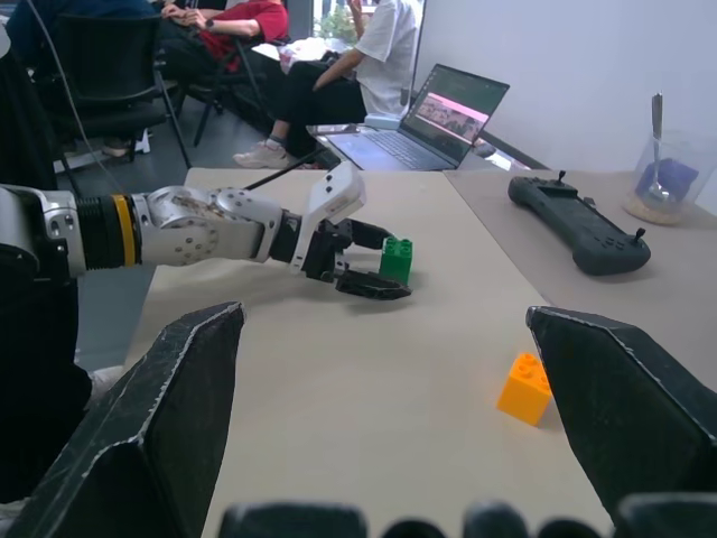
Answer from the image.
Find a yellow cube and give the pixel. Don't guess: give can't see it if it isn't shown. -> 527,387
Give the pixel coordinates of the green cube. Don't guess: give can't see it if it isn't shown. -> 394,258
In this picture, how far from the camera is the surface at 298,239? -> Measured from the camera, the surface at 298,239 is 412 mm away.
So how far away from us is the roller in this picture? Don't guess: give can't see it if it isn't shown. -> can't see it
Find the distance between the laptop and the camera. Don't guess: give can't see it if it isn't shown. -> The z-distance from the camera to the laptop is 1227 mm.
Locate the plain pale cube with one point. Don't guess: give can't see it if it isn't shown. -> can't see it
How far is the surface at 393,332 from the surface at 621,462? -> A straight line from the surface at 393,332 to the surface at 621,462 would be 332 mm long.
